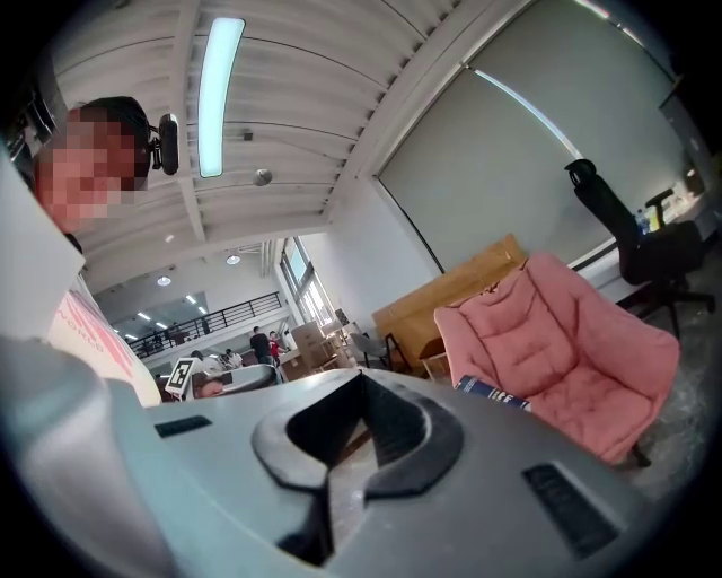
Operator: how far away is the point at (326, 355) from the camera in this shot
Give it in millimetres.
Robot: 2503 millimetres.
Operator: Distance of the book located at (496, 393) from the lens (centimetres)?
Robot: 34.5 centimetres.
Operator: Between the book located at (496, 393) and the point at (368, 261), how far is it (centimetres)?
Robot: 214.7 centimetres.
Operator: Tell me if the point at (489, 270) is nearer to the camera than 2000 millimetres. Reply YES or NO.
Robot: YES.
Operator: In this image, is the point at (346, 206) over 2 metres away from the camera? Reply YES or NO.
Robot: YES.
